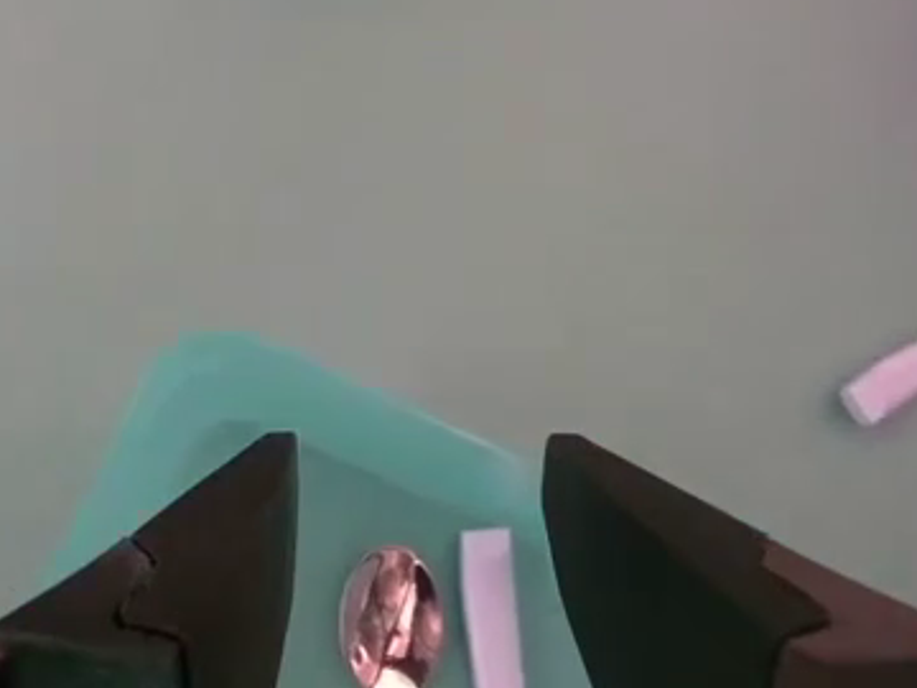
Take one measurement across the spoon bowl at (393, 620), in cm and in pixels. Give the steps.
Real size ≈ 2.6 cm
Opposite edges: (345, 659), (436, 659)
Size in pixels = 436 - 345 = 91 px
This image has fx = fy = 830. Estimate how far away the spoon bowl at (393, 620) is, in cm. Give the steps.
Depth = focal length * real size / size in pixels = 830 * 2.6 / 91 = 23.7 cm
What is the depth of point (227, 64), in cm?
27.7
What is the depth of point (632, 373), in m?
0.268
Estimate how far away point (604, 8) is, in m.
0.301
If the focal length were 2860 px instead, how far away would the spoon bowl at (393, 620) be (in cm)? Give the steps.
Depth = focal length * real size / size in pixels = 2860 * 2.6 / 91 = 81.7 cm
